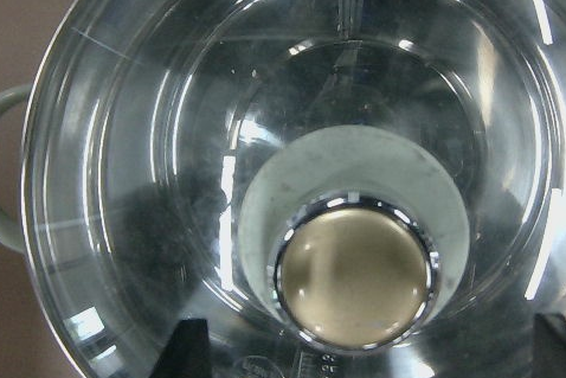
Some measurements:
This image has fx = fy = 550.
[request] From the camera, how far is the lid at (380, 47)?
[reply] About 27.9 centimetres
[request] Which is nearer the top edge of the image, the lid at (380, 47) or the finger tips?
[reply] The lid at (380, 47)
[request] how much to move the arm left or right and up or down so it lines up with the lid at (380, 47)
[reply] Right 1.5 centimetres and up 8.9 centimetres
